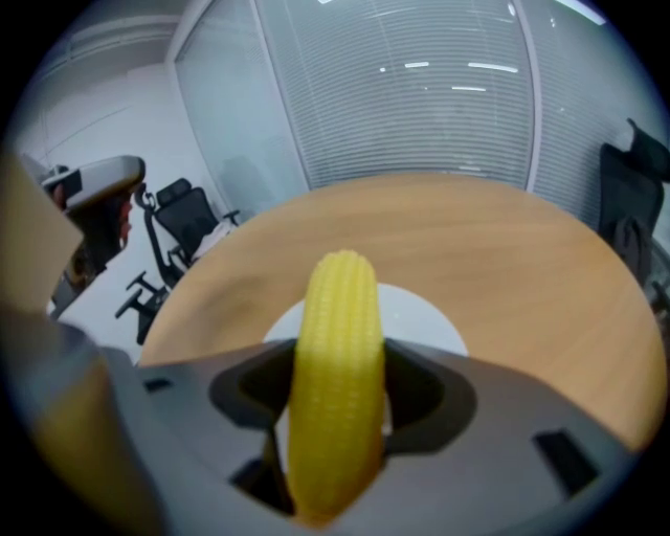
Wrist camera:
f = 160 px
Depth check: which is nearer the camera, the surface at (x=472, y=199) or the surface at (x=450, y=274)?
surface at (x=450, y=274)
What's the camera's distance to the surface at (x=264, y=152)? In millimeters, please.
800
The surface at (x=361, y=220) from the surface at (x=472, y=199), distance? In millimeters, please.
254
